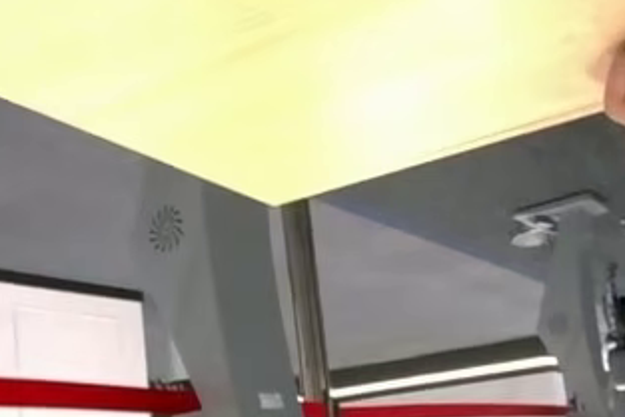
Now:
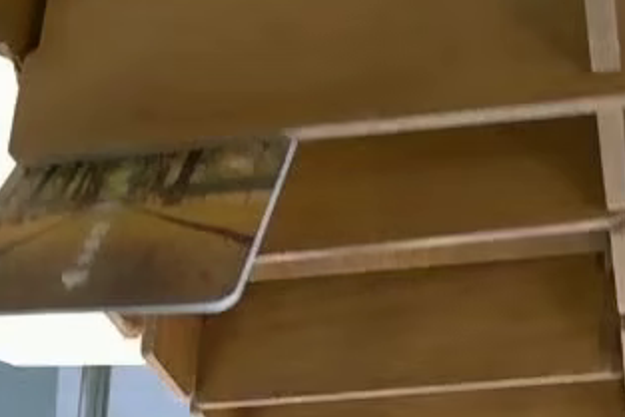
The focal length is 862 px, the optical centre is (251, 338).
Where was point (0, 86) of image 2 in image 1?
out of view
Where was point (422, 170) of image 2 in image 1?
out of view
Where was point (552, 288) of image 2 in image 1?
out of view
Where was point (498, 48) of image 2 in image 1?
out of view
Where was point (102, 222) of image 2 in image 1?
out of view
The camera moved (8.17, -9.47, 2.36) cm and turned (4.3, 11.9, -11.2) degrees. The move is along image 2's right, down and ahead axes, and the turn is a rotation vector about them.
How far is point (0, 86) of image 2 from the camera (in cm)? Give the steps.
In image 1: out of view, so can't triangulate
Depth by eye ≈ 29.2 cm
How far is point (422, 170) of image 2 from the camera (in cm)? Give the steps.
In image 1: out of view, so can't triangulate
Depth by eye ≈ 15.0 cm
